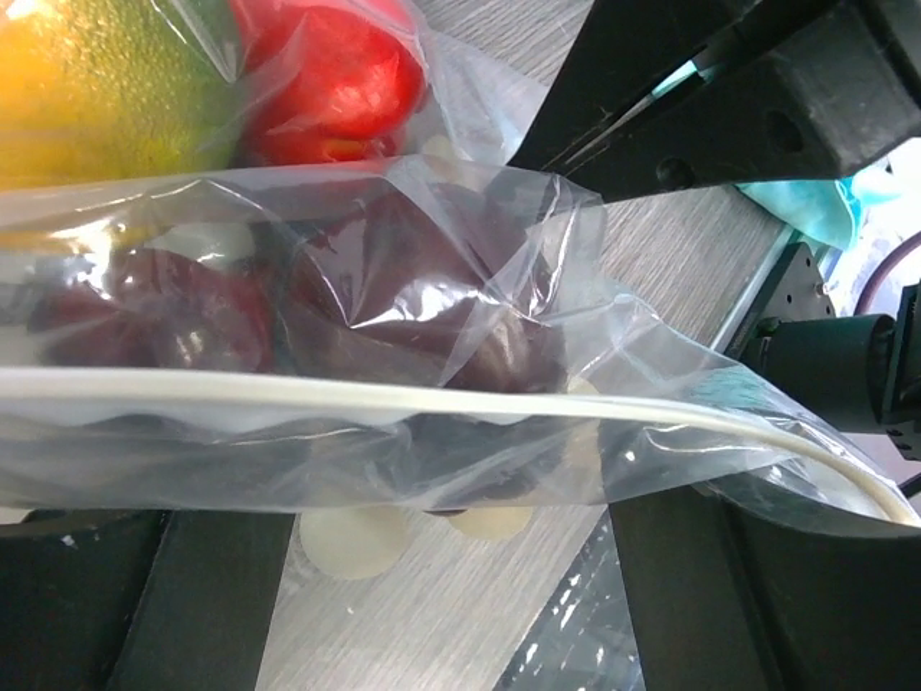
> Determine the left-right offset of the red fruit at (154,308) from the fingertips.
42 millimetres left
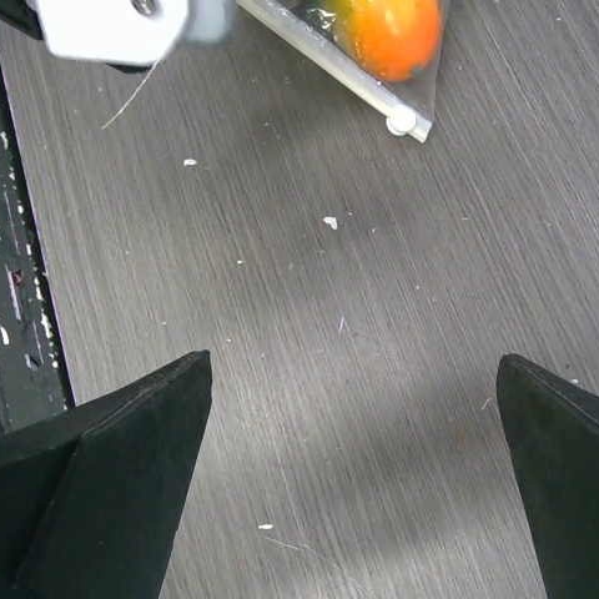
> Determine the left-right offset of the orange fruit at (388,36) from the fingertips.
19 millimetres right
